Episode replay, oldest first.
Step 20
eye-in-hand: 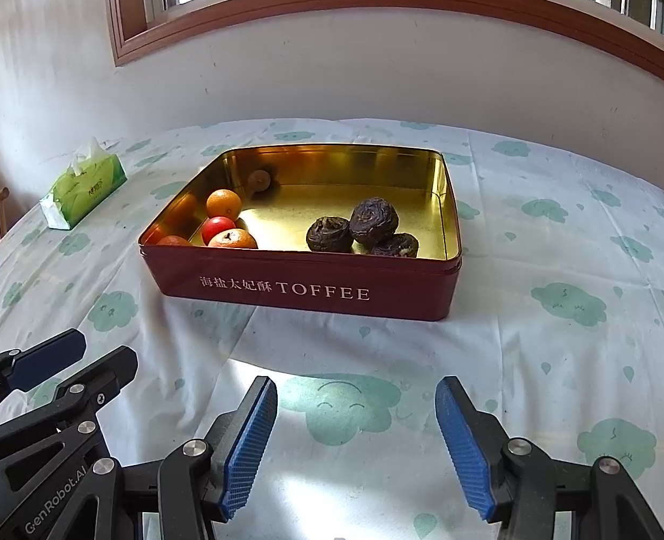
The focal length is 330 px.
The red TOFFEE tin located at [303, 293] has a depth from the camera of 0.22 meters.
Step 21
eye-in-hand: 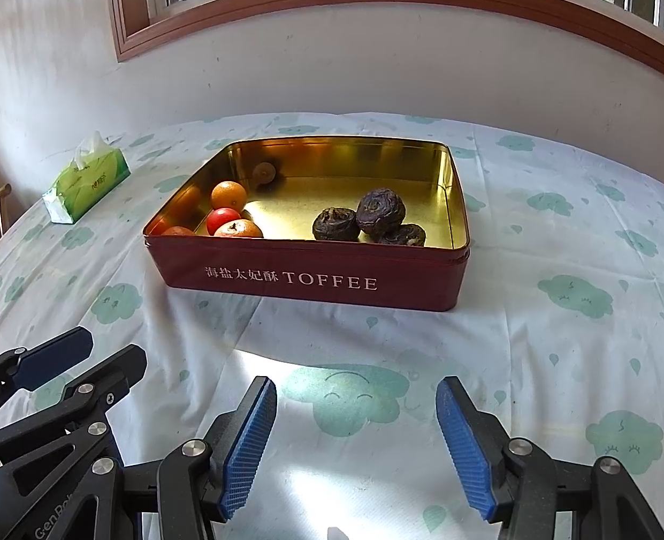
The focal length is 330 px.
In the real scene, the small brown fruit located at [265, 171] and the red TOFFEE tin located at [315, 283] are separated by 0.20 meters, point to point.
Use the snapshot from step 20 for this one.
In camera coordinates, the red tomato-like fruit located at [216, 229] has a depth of 0.27 meters.
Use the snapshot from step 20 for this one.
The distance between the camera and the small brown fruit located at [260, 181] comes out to 0.36 meters.
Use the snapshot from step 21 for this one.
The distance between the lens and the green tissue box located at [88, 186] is 0.38 meters.
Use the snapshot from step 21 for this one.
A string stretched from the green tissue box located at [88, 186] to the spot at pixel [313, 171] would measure 0.35 meters.
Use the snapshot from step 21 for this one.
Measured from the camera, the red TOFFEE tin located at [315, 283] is 0.22 meters away.
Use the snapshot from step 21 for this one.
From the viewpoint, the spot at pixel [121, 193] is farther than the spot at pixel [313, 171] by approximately 0.06 meters.
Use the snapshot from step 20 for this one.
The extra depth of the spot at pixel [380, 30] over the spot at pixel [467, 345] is 0.33 meters.
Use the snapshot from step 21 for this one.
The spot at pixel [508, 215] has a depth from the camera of 0.29 meters.
